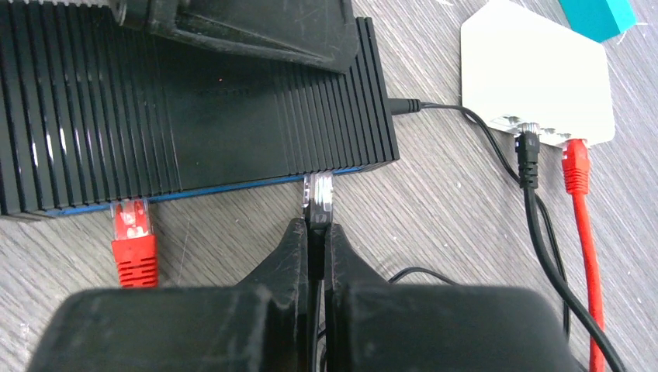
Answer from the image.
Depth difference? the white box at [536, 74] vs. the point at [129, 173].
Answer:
around 0.078m
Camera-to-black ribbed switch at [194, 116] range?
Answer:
around 0.116m
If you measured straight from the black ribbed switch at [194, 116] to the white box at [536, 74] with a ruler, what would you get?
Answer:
around 0.181m
